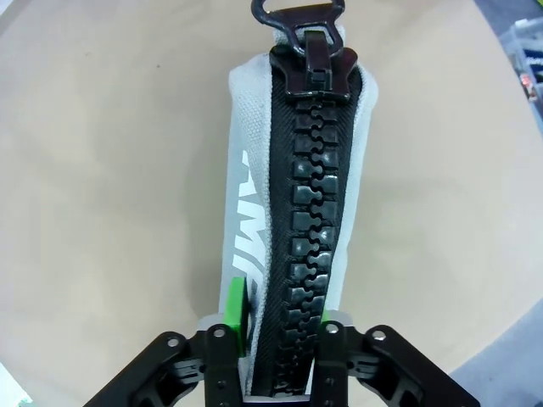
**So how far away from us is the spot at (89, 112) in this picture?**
178 millimetres

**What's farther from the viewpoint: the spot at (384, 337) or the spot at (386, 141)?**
The spot at (386, 141)

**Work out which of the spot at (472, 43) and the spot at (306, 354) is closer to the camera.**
The spot at (306, 354)

